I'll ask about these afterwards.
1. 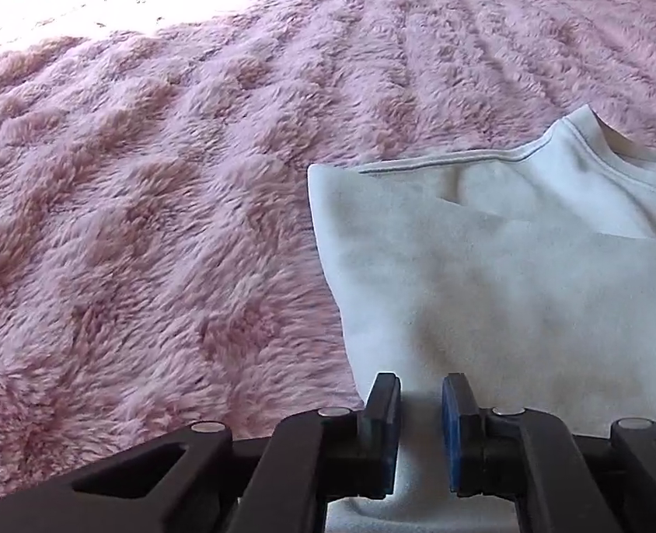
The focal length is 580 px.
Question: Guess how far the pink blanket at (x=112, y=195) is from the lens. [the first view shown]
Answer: 12.3 inches

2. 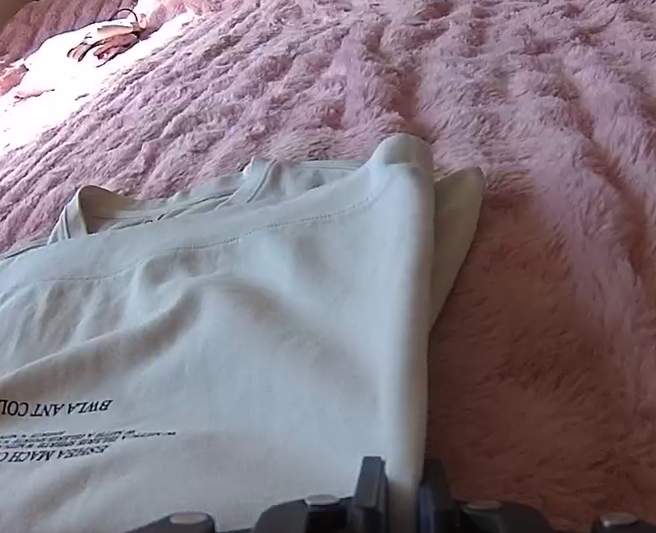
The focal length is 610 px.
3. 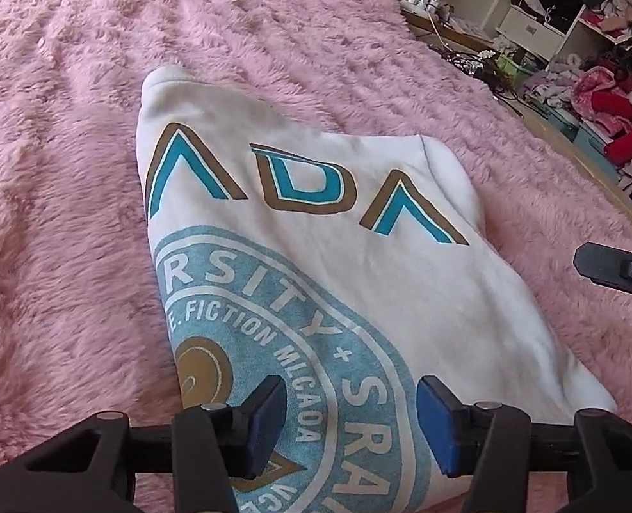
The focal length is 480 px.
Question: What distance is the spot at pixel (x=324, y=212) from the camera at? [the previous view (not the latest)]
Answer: 13.0 inches

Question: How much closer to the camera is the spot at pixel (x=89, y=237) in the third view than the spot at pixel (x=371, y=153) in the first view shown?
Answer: 4.5 inches

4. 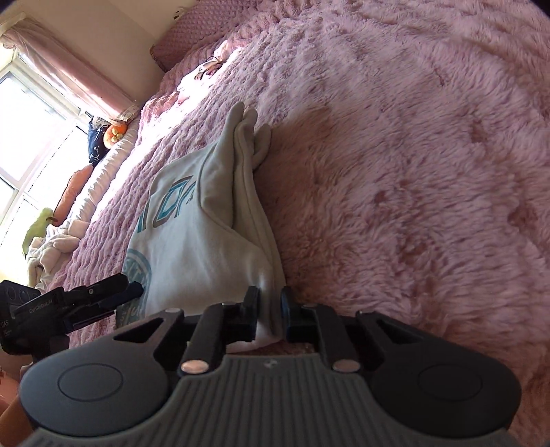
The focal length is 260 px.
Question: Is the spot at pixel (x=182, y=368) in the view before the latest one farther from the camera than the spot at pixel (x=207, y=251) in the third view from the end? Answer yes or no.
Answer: No

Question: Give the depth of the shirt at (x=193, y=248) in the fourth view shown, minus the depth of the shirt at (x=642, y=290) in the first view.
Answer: -1.3 inches

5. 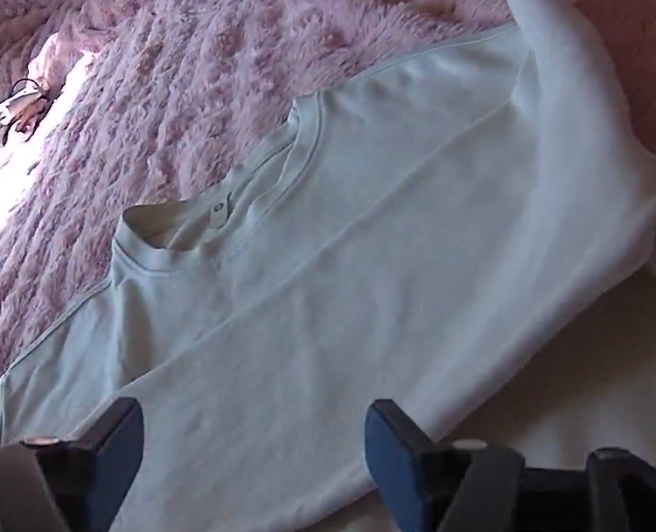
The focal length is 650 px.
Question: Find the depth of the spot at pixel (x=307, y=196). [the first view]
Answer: 12.4 inches

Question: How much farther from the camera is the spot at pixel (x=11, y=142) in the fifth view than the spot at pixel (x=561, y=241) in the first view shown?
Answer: 39.5 inches

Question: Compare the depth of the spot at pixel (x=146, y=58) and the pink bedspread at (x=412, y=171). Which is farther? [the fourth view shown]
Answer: The spot at pixel (x=146, y=58)

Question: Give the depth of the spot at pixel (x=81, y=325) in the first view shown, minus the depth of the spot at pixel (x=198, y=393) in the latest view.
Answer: -4.2 inches

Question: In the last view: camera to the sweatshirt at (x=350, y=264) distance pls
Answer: 13.2 inches

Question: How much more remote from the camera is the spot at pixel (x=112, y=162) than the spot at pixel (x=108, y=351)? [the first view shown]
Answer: 5.1 inches

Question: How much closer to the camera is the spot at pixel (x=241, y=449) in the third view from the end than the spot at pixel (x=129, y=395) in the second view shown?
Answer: 6.1 inches

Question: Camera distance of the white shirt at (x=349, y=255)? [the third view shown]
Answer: 10.6 inches

